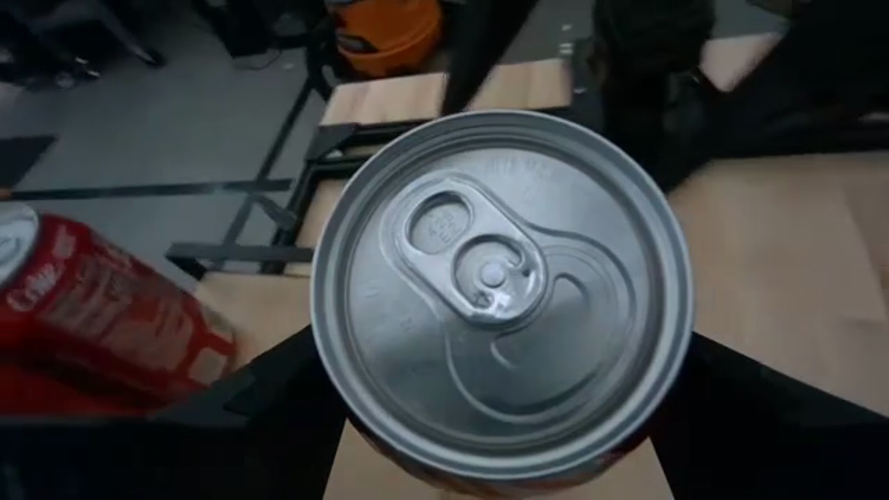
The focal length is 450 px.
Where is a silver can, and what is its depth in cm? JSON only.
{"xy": [504, 296], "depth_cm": 7.4}
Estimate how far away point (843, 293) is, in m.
0.334
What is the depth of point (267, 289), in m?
0.282
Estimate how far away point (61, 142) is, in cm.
258.9
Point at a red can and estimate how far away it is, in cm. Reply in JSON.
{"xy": [115, 345], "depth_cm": 18.8}
